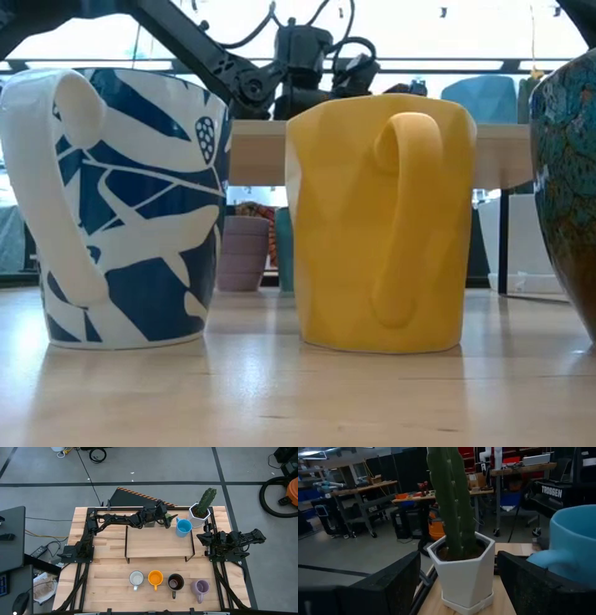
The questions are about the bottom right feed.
- side offset from the jaws to the blue mug at (575,548): 72 millimetres to the right
- Cam-frame end effector up/down to face the blue mug at (575,548): up
